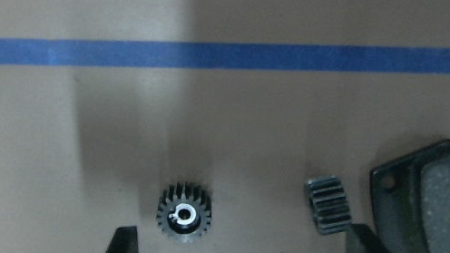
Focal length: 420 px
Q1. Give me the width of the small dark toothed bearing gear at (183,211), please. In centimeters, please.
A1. 2.1 centimeters

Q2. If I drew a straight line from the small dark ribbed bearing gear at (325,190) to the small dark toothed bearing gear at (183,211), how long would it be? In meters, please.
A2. 0.057 meters

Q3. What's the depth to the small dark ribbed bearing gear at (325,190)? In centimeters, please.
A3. 16.9 centimeters

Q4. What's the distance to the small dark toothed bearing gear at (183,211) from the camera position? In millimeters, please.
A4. 167 millimeters

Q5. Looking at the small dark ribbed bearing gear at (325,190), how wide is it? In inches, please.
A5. 0.6 inches

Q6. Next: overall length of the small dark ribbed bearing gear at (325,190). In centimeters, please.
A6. 2.3 centimeters

